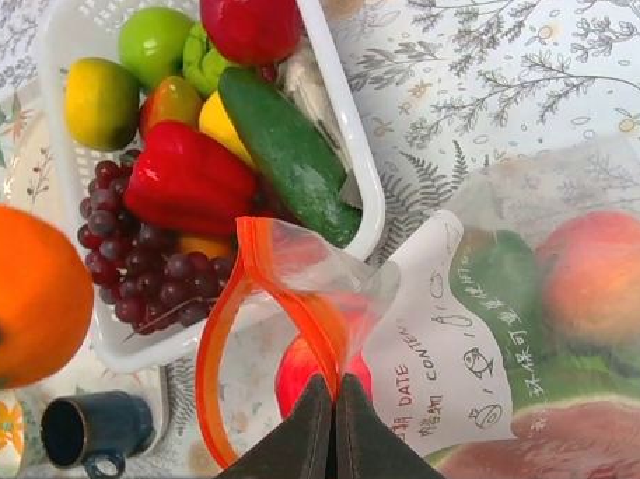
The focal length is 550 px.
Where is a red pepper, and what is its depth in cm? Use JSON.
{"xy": [189, 185], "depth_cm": 38.8}
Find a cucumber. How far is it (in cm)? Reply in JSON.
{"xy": [289, 150], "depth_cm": 34.7}
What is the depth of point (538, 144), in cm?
37.7
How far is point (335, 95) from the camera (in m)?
0.335
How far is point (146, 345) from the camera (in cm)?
42.5
